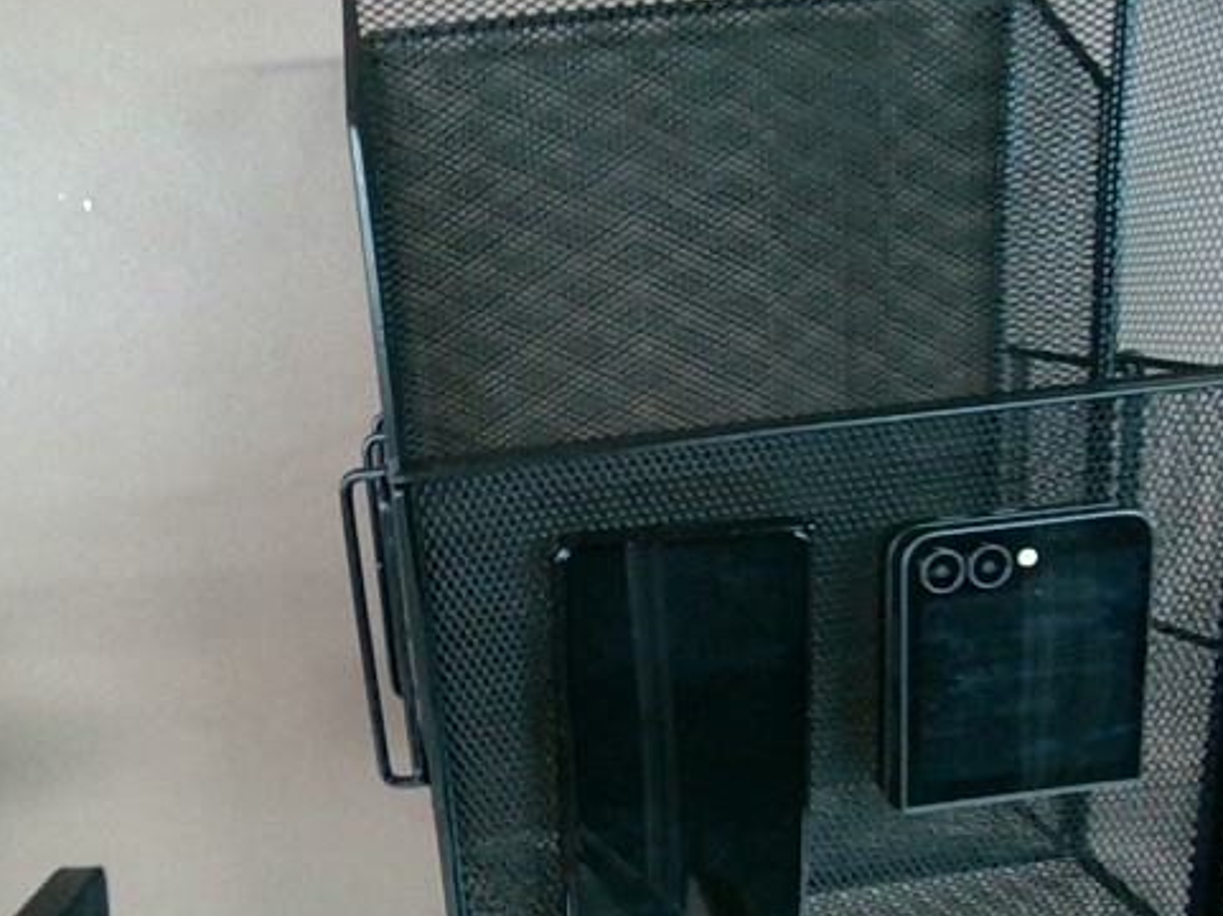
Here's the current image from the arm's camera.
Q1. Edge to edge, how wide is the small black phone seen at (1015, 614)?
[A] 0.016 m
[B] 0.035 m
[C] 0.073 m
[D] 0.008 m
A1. C

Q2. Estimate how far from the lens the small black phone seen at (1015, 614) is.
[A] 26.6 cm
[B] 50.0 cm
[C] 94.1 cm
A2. A

